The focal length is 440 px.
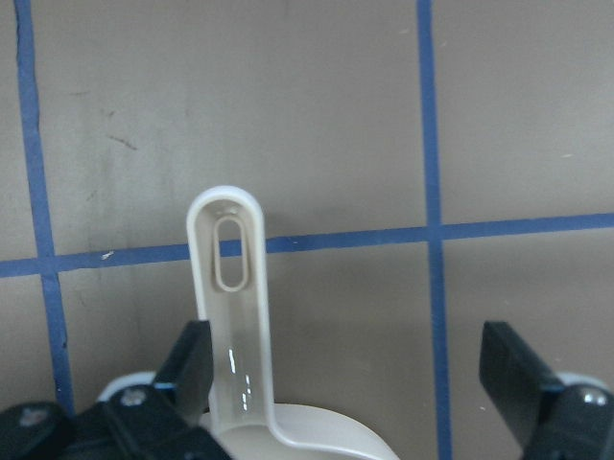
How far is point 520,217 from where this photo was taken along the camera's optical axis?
303 millimetres

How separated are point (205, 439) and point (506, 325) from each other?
9.3cm

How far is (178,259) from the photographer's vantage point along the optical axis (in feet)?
0.933

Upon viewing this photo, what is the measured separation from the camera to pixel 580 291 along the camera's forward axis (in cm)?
30.3

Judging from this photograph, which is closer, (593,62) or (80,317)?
(80,317)

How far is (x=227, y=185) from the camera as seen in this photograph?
28.8 cm

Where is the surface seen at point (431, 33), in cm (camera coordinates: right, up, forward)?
(8.1, 13.3, 30.0)

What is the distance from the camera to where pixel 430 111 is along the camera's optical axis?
300 mm

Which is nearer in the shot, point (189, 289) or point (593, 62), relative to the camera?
point (189, 289)

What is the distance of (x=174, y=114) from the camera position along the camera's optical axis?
28.5cm

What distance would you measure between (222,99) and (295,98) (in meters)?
0.047

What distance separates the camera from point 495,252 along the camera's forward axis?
302 mm

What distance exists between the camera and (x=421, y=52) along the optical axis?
0.299 meters

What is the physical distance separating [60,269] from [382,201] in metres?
0.210

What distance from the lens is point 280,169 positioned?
0.291 meters

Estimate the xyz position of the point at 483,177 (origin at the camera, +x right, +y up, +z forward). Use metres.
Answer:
(0.117, 0.035, 0.302)

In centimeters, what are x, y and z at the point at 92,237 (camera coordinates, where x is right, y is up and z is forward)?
(-13.8, -0.5, 28.0)

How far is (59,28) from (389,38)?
21.4cm

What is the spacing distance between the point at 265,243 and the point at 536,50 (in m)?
0.229

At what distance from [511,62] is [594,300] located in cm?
17.3
